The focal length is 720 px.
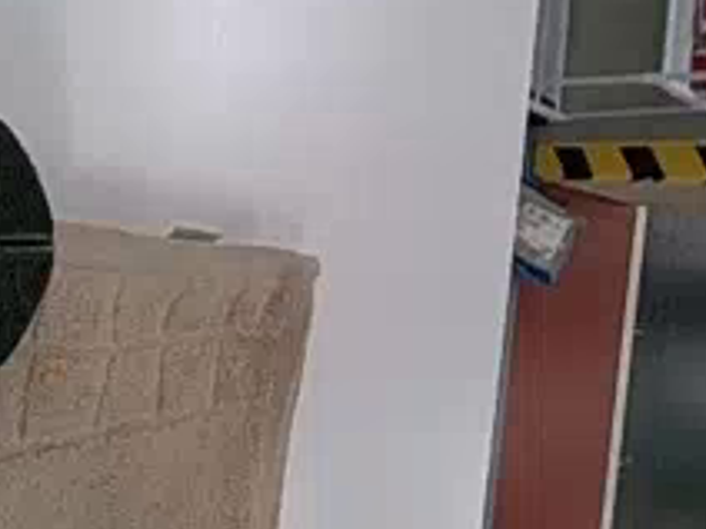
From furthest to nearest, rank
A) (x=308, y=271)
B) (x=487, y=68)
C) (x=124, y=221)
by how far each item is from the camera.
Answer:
(x=487, y=68)
(x=308, y=271)
(x=124, y=221)

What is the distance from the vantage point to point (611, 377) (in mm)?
2774

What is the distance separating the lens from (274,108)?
0.315 m

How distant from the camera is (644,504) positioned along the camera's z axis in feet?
10.381

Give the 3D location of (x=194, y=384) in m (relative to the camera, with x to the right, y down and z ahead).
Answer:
(-0.061, 0.046, 0.273)

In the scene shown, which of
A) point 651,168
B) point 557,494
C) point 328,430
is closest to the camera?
point 328,430

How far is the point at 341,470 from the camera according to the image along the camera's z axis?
37.0 cm

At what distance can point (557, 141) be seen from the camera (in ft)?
6.859

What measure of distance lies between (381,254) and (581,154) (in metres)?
1.819

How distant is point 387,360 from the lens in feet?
1.281

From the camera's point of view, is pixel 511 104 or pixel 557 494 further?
pixel 557 494

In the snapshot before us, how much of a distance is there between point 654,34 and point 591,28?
179 millimetres

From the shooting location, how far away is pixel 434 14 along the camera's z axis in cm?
38.9

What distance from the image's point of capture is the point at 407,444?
16.16 inches

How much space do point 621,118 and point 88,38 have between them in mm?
1917

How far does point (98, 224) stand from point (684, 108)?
186.8 centimetres

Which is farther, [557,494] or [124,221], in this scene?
[557,494]

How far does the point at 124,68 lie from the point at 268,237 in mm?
98

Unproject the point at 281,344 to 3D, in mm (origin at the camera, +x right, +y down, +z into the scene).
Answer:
(-31, 33, 302)

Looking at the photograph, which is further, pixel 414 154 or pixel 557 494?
pixel 557 494

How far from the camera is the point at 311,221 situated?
0.339m

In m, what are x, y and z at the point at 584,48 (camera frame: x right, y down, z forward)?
(0.646, -0.611, 2.065)

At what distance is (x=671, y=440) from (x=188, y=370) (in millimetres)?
3479
